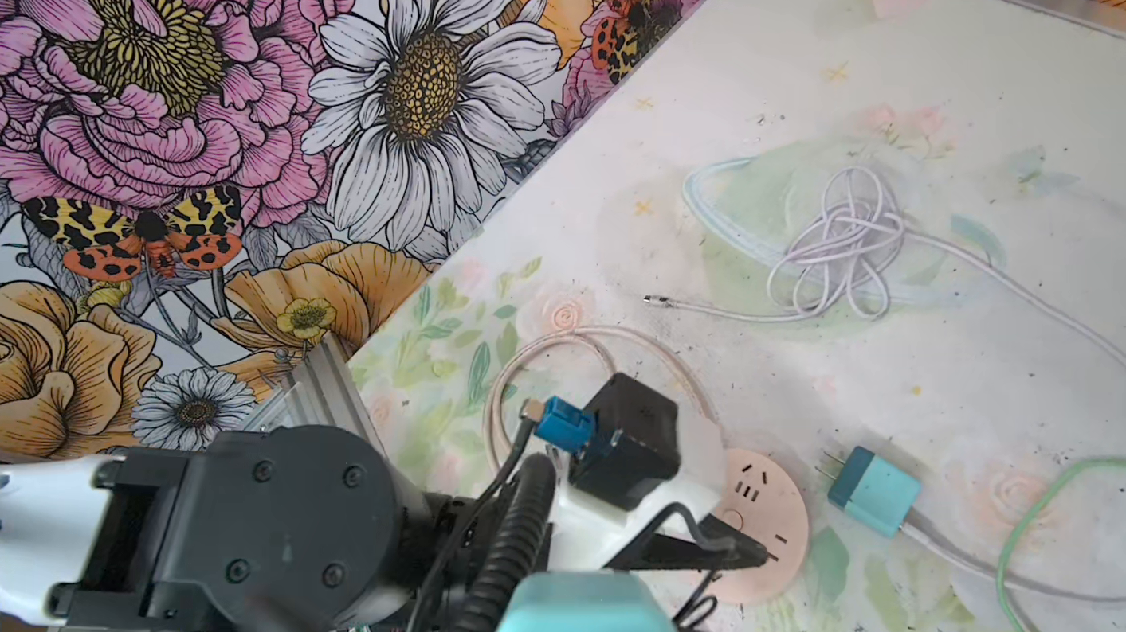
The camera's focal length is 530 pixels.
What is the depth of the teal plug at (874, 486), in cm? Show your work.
True span: about 4.2 cm
Edge pixels: (856, 519), (888, 462)
Apparent span = sqrt((888 - 856)^2 + (519 - 462)^2) = 65 px
Depth = focal length * true span / apparent span = 530 * 4.2 / 65 = 34.2 cm
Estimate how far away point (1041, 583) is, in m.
0.326
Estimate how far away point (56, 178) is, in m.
0.445
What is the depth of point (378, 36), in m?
0.513
